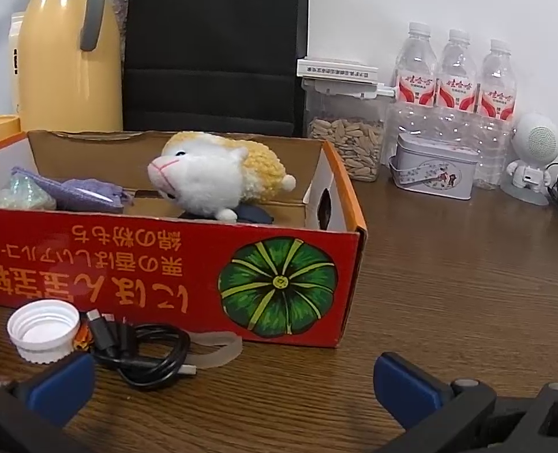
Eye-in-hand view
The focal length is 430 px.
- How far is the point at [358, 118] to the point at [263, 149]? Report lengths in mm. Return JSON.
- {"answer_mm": 227}
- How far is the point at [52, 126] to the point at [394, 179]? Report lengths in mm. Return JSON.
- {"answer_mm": 437}
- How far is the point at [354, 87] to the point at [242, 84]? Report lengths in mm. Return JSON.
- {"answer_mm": 149}
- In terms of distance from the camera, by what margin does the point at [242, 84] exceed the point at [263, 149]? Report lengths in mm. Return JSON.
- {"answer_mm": 200}
